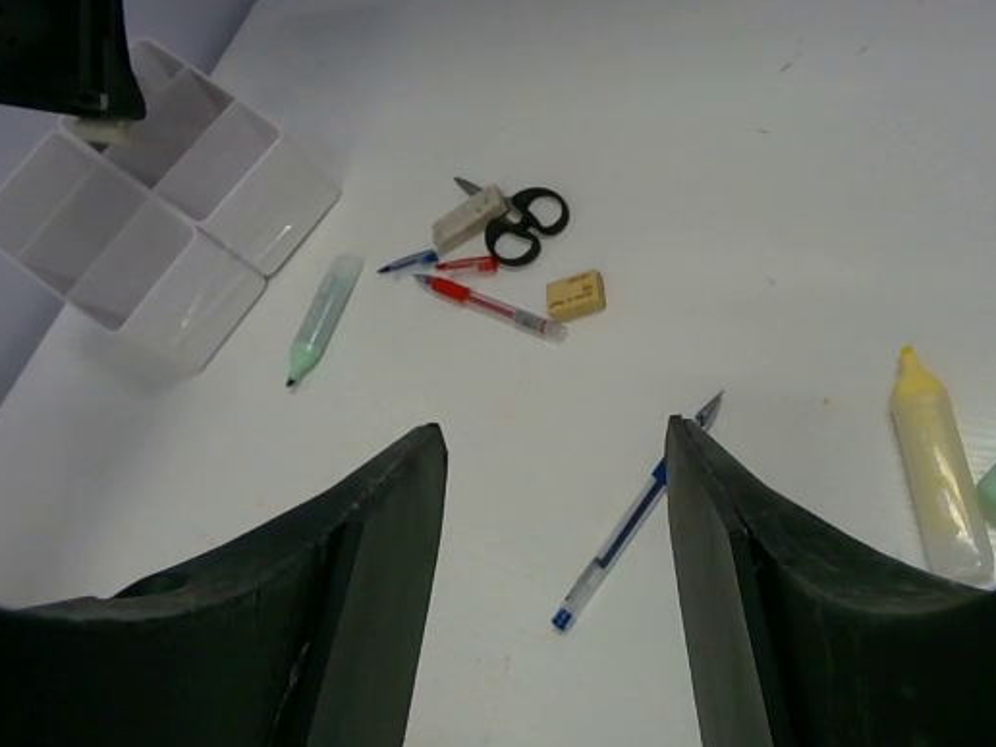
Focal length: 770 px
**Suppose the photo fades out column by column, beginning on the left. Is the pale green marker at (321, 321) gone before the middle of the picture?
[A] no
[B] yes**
B

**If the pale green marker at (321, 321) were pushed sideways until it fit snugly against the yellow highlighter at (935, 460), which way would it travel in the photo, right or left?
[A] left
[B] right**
B

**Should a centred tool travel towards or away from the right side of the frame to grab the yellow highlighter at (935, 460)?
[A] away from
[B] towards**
B

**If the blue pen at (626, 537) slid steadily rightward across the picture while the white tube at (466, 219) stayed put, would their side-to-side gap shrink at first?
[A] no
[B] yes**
A

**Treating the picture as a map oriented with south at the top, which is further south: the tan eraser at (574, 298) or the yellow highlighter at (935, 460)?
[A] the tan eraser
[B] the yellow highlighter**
A

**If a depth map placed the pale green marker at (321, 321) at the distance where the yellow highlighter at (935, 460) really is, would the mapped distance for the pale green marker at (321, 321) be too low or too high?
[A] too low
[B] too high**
A

